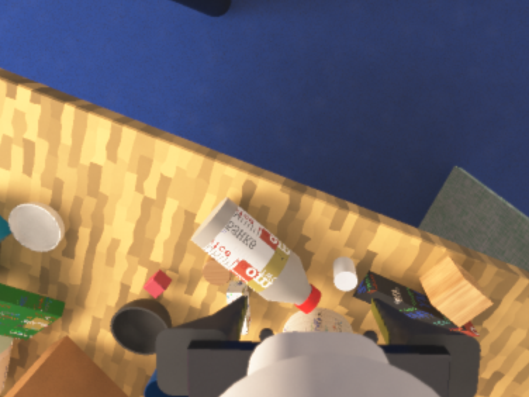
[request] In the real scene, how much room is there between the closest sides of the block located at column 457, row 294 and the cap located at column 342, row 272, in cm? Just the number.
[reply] 7.7
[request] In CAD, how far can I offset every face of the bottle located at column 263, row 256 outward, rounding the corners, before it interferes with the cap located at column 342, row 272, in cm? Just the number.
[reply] 1.9
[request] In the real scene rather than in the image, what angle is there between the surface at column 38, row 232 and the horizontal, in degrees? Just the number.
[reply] 0
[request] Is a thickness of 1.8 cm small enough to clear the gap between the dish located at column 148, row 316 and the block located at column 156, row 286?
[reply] no
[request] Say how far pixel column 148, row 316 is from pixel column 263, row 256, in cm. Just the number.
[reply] 20.9
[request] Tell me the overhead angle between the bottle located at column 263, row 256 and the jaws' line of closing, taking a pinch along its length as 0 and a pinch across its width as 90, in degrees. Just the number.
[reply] 42
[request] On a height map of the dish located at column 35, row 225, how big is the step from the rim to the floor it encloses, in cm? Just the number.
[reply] 0.8
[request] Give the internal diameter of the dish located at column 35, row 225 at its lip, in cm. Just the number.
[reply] 6.0
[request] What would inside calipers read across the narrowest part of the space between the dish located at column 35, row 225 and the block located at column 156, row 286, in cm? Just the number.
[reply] 11.4
